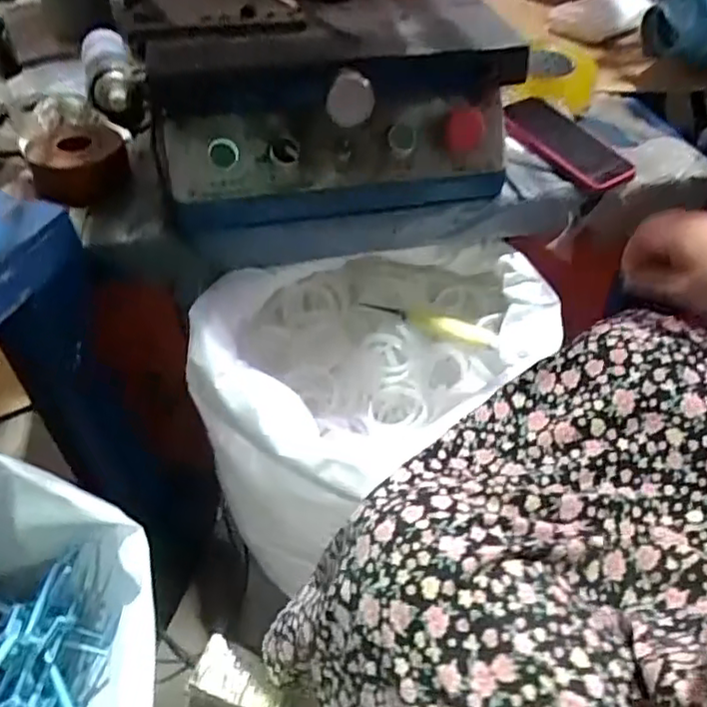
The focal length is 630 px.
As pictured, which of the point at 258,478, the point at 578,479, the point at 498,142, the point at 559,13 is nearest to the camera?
the point at 578,479

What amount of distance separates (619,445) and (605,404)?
0.033m

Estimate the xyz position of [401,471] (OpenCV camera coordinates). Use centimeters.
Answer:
(3.6, 8.7, 46.5)

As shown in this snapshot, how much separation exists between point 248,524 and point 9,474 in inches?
9.94

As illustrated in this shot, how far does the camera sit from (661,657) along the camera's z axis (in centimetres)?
32.9

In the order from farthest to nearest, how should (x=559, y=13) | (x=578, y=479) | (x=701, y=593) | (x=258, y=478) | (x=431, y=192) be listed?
(x=559, y=13)
(x=431, y=192)
(x=258, y=478)
(x=578, y=479)
(x=701, y=593)

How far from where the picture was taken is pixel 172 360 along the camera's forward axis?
759mm

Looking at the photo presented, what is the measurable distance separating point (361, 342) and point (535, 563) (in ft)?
1.252

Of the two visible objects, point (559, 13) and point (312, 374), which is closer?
point (312, 374)

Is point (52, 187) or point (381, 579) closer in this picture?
point (381, 579)

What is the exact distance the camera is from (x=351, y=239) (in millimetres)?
673

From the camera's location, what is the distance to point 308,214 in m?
0.647

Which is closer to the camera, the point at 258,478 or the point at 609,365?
the point at 609,365

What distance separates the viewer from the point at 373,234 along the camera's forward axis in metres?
0.674

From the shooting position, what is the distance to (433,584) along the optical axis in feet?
1.186

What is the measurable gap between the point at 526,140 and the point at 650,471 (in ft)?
1.375

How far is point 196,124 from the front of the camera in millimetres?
615

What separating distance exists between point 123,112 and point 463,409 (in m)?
0.557

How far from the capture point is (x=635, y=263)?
0.519 m

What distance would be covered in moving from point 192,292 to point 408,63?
333 millimetres

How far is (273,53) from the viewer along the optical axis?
0.597m

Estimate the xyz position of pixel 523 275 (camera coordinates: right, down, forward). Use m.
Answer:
(0.193, -0.089, 0.716)

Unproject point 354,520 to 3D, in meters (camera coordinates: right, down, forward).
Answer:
(0.001, 0.113, 0.427)
